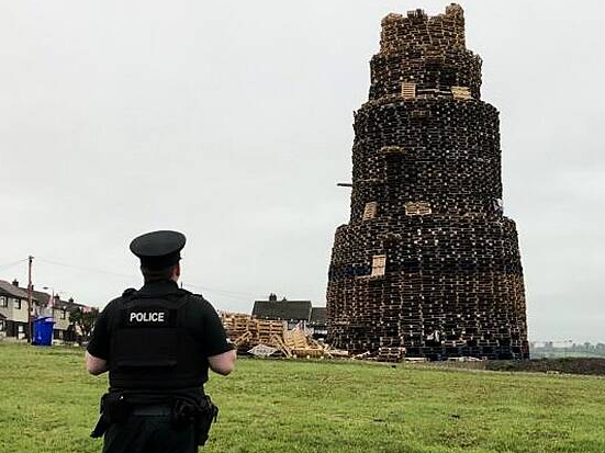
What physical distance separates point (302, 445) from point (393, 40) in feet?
117

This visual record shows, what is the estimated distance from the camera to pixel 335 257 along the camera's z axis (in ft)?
151

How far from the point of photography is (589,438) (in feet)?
45.5

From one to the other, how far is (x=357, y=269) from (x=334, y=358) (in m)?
6.64

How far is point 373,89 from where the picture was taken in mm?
46339

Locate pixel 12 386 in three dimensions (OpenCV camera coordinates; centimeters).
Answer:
(-636, 352, 1956)

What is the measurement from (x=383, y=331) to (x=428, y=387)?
20.2 meters

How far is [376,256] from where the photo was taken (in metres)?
42.7

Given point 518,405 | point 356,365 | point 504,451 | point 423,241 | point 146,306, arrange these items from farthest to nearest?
1. point 423,241
2. point 356,365
3. point 518,405
4. point 504,451
5. point 146,306

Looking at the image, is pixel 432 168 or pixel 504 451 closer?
pixel 504 451

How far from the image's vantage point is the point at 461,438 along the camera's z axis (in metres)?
13.9

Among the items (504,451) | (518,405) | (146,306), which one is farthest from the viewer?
(518,405)

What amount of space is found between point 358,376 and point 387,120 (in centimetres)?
2203

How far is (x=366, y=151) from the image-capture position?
45063 mm

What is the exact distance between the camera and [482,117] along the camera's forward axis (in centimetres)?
4417

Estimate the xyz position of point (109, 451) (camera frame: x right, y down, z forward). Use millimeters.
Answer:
(-1427, 1665, 6545)

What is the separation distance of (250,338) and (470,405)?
2032 cm

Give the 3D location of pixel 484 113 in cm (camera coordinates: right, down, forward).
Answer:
(936, -581, 4435)

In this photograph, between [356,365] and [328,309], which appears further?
[328,309]

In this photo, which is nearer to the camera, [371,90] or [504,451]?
[504,451]

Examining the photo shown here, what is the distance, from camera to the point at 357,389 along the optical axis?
2030 cm

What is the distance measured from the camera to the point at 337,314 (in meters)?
45.0

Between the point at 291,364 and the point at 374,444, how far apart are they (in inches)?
639
